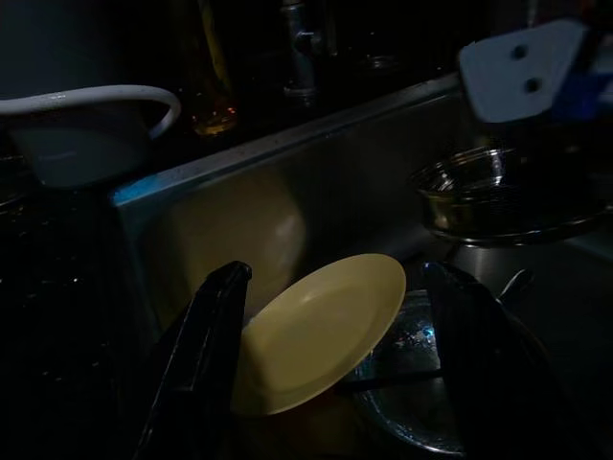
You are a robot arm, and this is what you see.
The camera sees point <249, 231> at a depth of 42.2 centimeters.
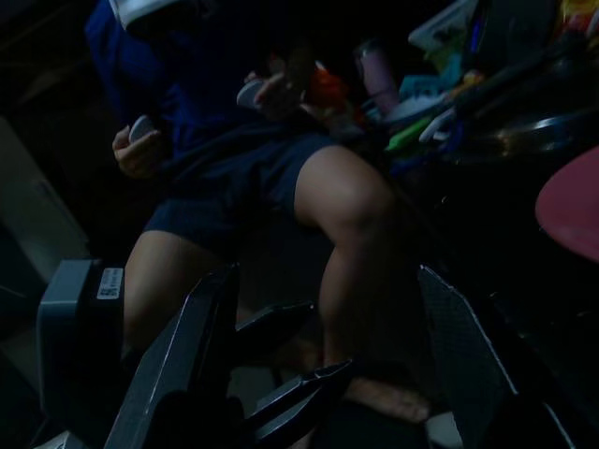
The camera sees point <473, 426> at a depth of 7.6 centimeters.
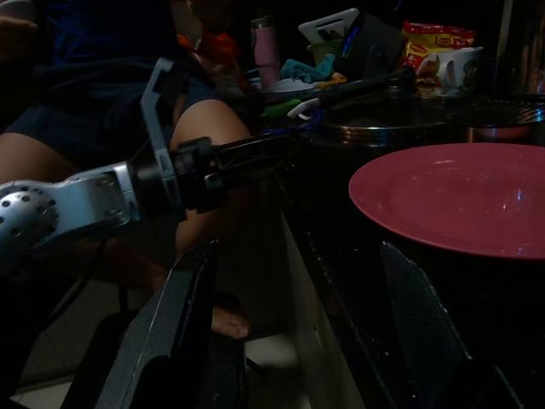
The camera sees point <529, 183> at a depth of 29.5 centimeters.
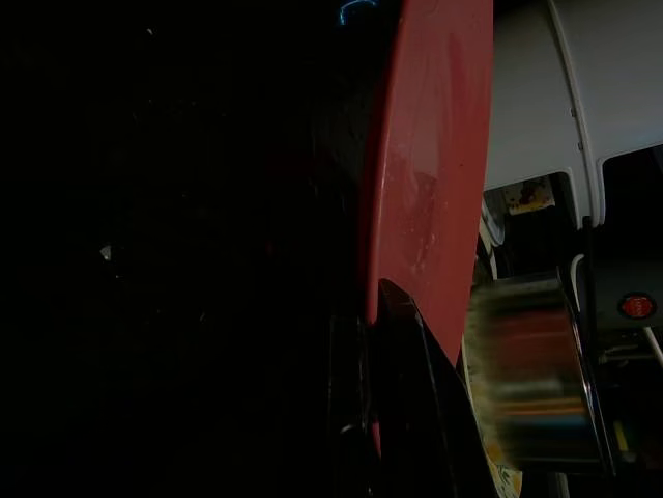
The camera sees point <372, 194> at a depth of 8.4 centimeters.
